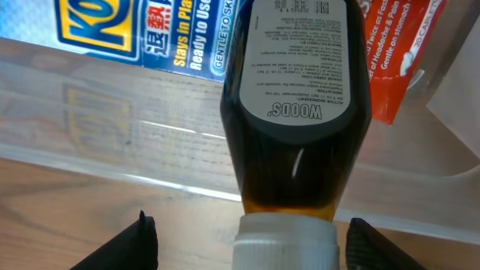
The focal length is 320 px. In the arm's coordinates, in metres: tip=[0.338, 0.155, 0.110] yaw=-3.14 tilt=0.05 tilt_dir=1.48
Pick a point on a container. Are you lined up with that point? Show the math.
Container: pixel (48, 107)
Spot straight below the gripper: (250, 243)
Gap right in the image ≈ -0.125 m
Gap up in the image ≈ -0.005 m (as if seen from straight overhead; perspective puts the point's pixel above the landing spot)
Image right, in the arm's axes = (cos(yaw), sin(yaw)) = (cos(-3.14), sin(-3.14)) = (-1.000, -0.002)
Image up, in the arm's axes = (-sin(yaw), cos(yaw)) = (0.002, -1.000)
Move = gap right × image right + gap up × image up = -0.125 × (-1.000, -0.002) + (-0.005) × (0.002, -1.000) = (0.125, 0.005) m
Goal = tip + move = (0.338, 0.155) + (0.125, 0.005) = (0.463, 0.160) m
Distance to move = √(0.125² + 0.005²) = 0.125 m
Lined up (within 0.02 m)? 0.125 ≥ 0.02, so no
